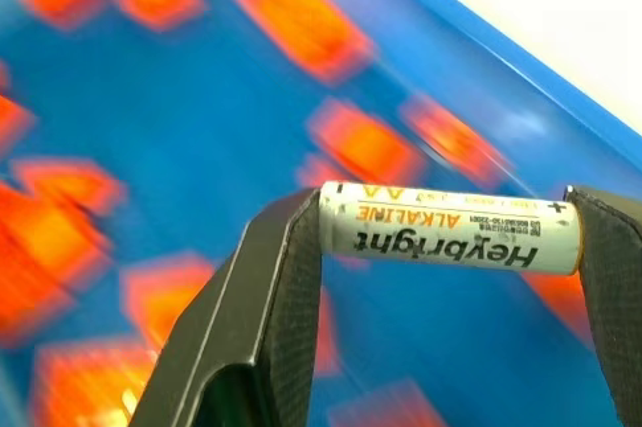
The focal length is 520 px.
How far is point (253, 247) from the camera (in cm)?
7.4
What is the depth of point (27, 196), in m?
0.217
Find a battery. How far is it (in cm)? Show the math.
Position in the image: (449, 225)
Edges: (321, 217), (580, 240)
Apparent size = √((580 − 321)² + (240 − 217)²) = 260 px
Actual size ≈ 4.7 cm
Depth = focal length × actual size ÷ apparent size = 520 × 4.7 ÷ 260 = 9.4 cm
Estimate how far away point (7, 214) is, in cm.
21.3
